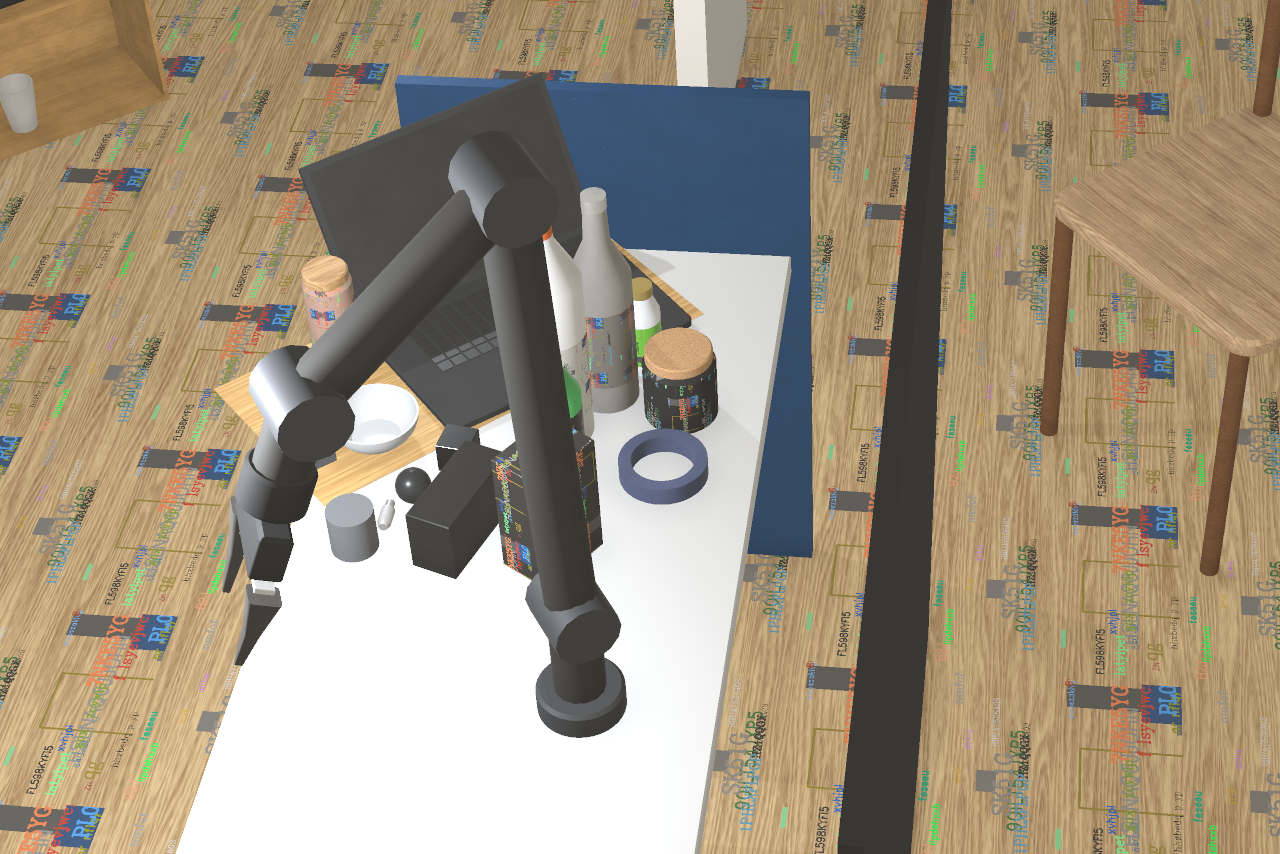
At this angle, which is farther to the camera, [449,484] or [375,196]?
[375,196]

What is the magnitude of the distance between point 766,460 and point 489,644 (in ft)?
3.331

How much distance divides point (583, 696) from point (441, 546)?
0.927ft

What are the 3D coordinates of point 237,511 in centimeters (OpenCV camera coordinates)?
(-37.9, 8.0, 236.3)

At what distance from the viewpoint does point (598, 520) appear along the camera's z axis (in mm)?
2844

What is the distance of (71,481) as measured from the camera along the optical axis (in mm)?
4035

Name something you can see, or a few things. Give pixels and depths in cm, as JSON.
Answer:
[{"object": "block", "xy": [454, 512], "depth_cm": 280.7}]

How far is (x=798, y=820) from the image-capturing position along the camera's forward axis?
3.445 meters

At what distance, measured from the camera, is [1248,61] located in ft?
15.560

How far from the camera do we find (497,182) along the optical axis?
7.123 ft

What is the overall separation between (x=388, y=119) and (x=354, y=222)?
1635 millimetres

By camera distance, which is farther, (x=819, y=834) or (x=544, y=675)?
(x=819, y=834)

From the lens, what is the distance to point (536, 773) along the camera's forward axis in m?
2.624

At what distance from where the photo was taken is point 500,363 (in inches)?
122.09

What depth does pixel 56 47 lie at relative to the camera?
489.9 centimetres

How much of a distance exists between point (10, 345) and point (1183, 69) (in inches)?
87.19

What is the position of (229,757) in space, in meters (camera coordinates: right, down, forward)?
(-0.436, 0.351, 2.662)

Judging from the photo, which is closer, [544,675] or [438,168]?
[544,675]
